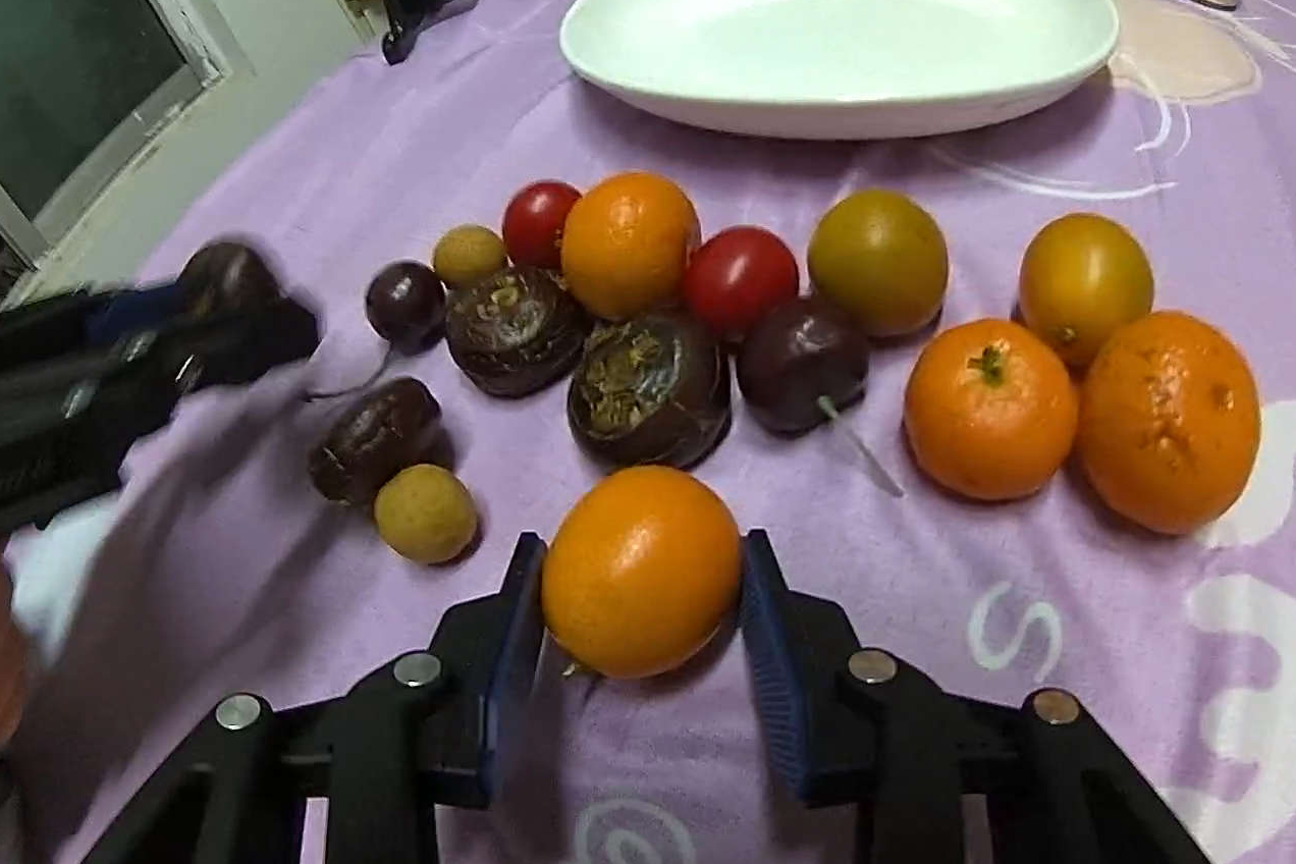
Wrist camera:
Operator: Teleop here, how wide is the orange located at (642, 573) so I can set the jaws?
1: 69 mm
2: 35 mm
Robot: 2: 35 mm
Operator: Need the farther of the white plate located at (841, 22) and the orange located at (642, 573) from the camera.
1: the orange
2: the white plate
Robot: 2: the white plate
